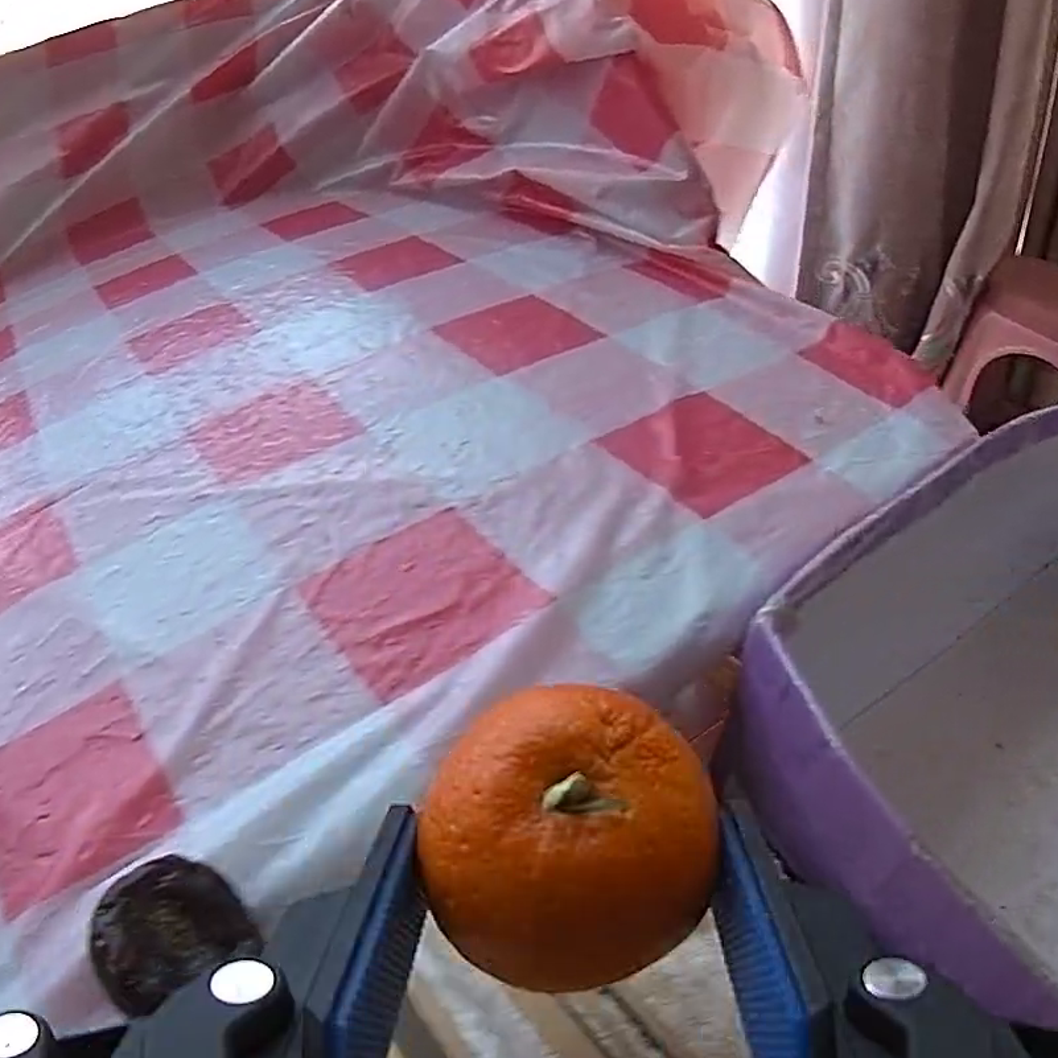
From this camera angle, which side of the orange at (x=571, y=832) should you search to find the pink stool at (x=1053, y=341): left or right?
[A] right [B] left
[A] right

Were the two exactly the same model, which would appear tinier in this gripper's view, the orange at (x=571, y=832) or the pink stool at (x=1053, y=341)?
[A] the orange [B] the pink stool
[B] the pink stool

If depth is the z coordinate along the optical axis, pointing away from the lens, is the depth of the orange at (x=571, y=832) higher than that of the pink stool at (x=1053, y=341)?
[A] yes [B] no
[B] no

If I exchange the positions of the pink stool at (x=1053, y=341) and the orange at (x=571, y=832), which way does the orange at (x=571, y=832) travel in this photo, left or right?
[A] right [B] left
[A] right

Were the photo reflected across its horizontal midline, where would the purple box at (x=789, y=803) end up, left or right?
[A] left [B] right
[B] right

